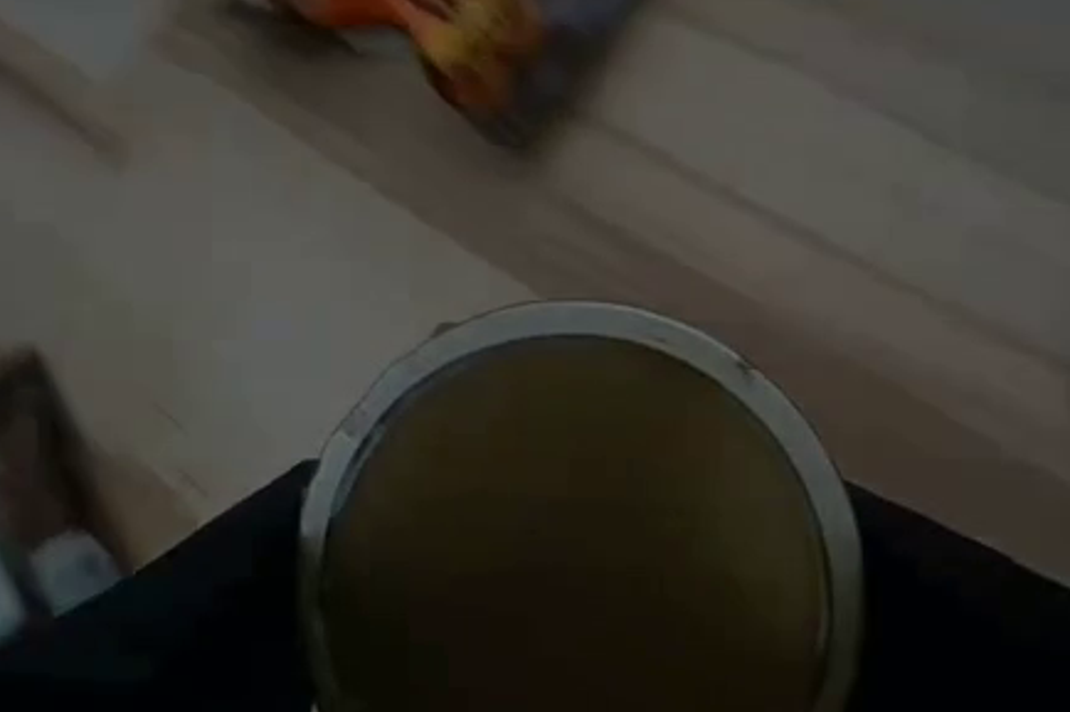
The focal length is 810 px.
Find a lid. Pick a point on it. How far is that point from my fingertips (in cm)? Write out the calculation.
Where the fingertips would meet: pixel (572, 493), depth ≈ 10.9 cm
Lid: pixel (316, 644), depth ≈ 8.2 cm
Forward = object depth - fingertip depth = 8.2 - 10.9 = -2.7 cm
Right of the fingertips ≈ -2.9 cm
Down from the fingertips ≈ 1.1 cm
Total distance = sqrt(forward^2 + right^2 + down^2) = sqrt((-2.7)^2 + (-2.9)^2 + 1.1^2) = 4.1 cm
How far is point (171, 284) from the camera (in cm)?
25.4
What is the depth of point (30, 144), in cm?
28.2
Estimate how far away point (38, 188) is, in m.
0.277
